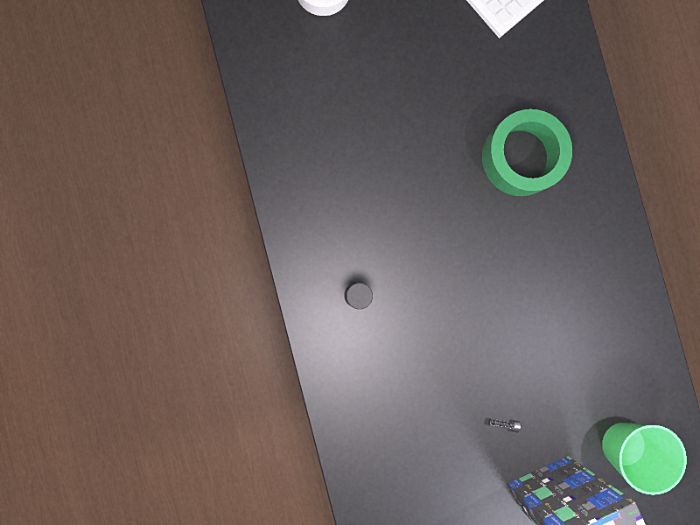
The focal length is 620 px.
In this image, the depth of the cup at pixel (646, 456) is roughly 85.5 cm.
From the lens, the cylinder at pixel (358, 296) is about 77.8 cm away.
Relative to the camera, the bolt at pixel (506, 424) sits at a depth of 84.8 cm.
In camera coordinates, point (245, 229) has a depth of 161.3 cm.
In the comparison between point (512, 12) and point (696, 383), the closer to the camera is point (512, 12).
